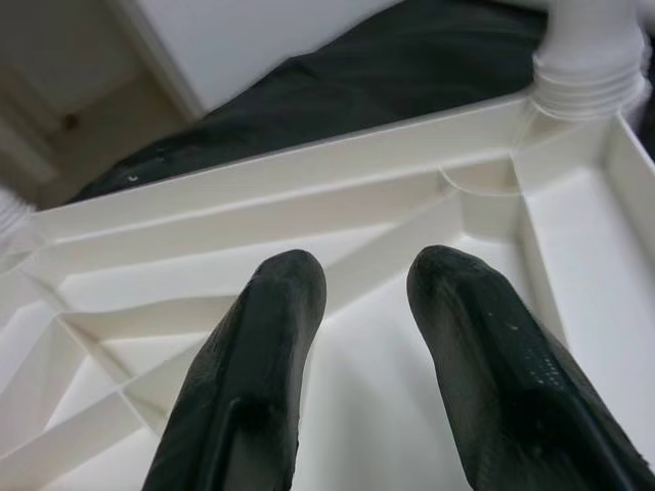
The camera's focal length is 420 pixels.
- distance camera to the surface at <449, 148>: 8 inches.
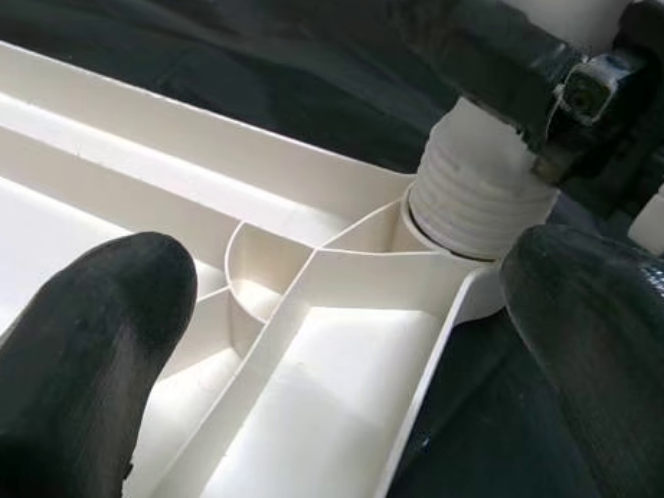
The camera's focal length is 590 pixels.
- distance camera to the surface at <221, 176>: 10 inches.
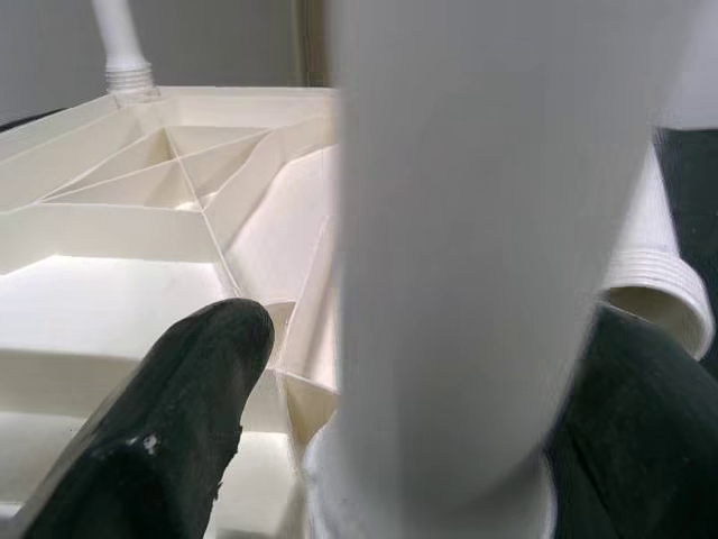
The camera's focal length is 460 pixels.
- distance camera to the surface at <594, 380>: 3 inches.
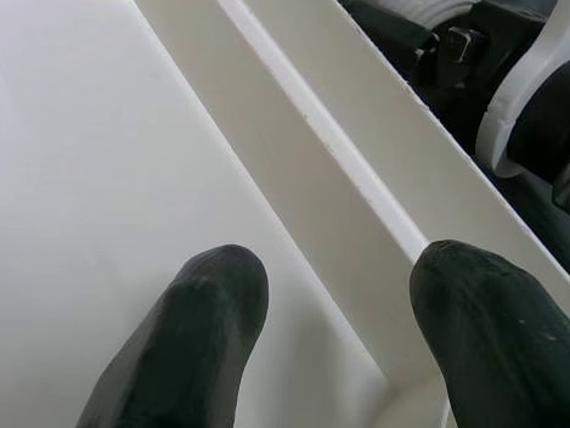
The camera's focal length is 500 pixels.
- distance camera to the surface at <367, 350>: 6 inches.
